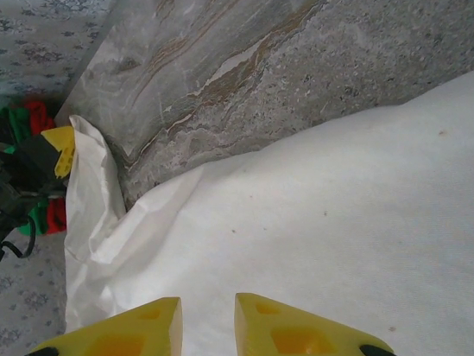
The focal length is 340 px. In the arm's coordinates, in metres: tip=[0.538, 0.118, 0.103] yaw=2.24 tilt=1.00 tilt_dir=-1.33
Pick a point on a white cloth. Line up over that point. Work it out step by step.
White cloth: at (348, 223)
Where the gripper would land: (367, 254)
Error right in the image: about -0.008 m
Error up in the image: about 0.012 m
Image right, in the arm's axes = (cos(yaw), sin(yaw)) = (cos(2.24), sin(2.24)) = (-0.620, 0.784)
Image up, in the arm's axes = (-sin(yaw), cos(yaw)) = (-0.784, -0.620)
Move = error right * image right + error up * image up = -0.008 * (-0.620, 0.784) + 0.012 * (-0.784, -0.620) = (-0.004, -0.014) m
Goal = tip + move = (0.538, 0.118) + (-0.004, -0.014) = (0.534, 0.104) m
Length of the move = sqrt((-0.004)^2 + (-0.014)^2) = 0.015 m
Lined up already (within 0.02 m)? 0.015 < 0.02, so yes
